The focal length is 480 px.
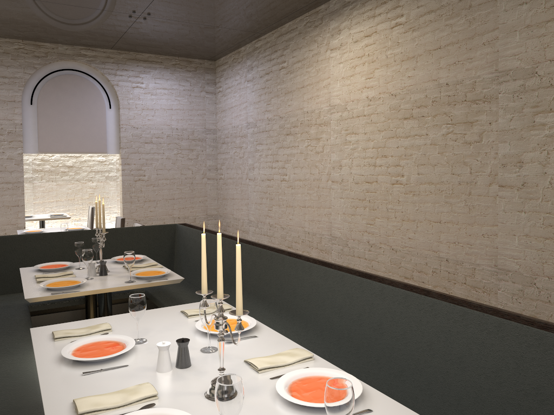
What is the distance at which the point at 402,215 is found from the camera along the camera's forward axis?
213 inches

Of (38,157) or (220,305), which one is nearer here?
(220,305)

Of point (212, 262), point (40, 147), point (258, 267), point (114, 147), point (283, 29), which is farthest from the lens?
point (114, 147)

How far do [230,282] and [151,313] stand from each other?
1304mm

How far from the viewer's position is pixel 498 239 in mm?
4356

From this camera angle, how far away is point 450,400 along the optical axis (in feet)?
6.77

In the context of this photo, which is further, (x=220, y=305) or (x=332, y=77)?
(x=332, y=77)

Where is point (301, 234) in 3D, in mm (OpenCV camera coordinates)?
(372, 708, 7245)

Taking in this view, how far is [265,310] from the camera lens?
11.5ft

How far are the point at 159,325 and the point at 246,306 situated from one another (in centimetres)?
128

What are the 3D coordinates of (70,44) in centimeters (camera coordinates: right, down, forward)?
(-366, -253, 849)

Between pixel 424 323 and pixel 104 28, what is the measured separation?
7.07m

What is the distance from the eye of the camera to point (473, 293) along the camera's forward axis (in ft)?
15.1

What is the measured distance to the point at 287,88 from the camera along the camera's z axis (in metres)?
7.47

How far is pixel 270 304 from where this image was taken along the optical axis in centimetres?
346

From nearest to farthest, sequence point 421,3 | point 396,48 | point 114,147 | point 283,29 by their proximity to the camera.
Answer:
point 421,3 < point 396,48 < point 283,29 < point 114,147

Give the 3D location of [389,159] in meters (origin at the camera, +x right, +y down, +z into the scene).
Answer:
(1.31, -0.33, 5.55)

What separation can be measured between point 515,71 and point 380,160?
187 cm

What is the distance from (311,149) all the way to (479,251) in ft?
9.88

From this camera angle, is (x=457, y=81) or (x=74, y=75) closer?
(x=457, y=81)

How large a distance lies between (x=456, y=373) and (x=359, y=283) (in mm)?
710

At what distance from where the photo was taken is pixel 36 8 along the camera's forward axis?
6.60 metres

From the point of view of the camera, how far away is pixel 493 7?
170 inches
